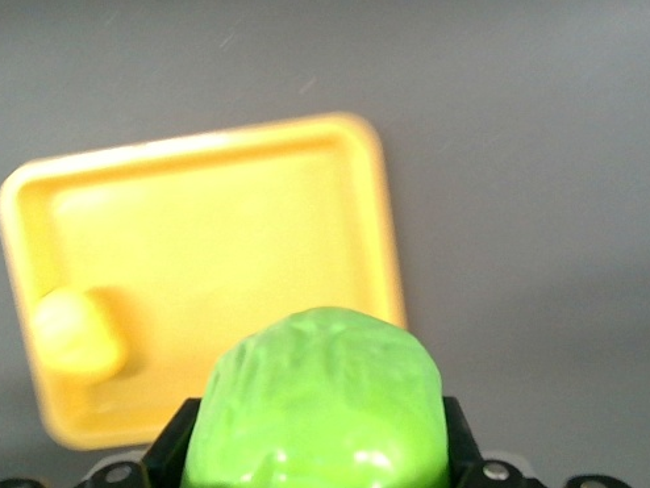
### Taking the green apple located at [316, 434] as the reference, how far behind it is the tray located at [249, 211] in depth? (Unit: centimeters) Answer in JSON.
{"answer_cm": 37.2}

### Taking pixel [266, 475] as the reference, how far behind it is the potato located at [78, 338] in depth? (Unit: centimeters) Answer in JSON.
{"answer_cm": 35.1}

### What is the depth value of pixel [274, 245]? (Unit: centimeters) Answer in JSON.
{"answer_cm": 46.8}

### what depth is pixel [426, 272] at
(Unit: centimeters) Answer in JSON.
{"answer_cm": 46.4}

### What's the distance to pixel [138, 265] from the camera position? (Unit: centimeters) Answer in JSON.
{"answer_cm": 47.7}

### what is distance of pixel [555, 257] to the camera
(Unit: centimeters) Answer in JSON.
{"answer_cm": 45.6}

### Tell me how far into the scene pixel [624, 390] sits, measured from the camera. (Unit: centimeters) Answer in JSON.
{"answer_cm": 46.5}

